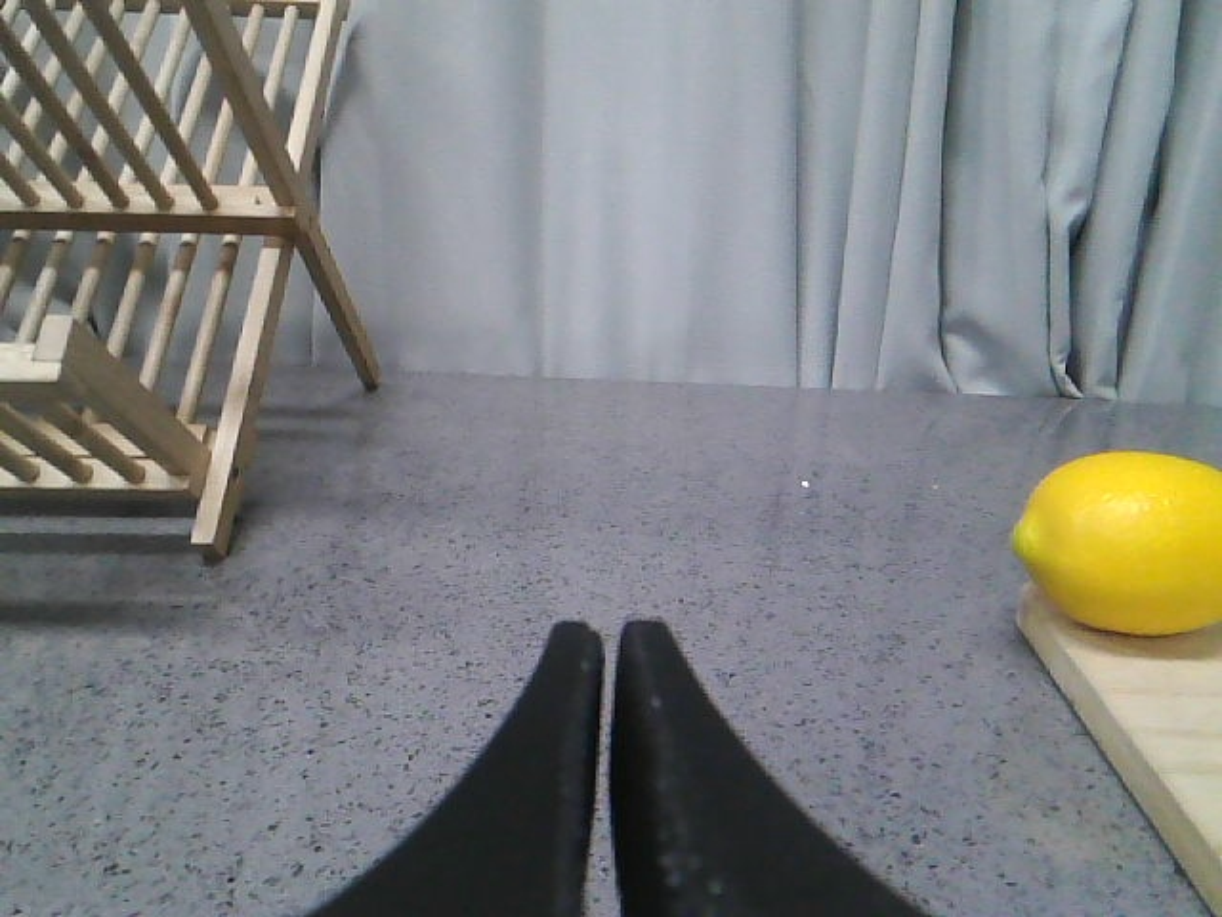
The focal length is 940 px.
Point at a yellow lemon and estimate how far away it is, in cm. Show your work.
Location: (1117, 533)
Endpoints: (1116, 451), (1116, 631)
Size in pixels = 631 − 451 = 180 px
Physical size ≈ 6.1 cm
Depth = focal length × physical size / size in pixels = 940 × 6.1 / 180 = 31.9 cm
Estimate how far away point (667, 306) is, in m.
0.698
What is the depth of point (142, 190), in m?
0.494
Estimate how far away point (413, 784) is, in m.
0.281
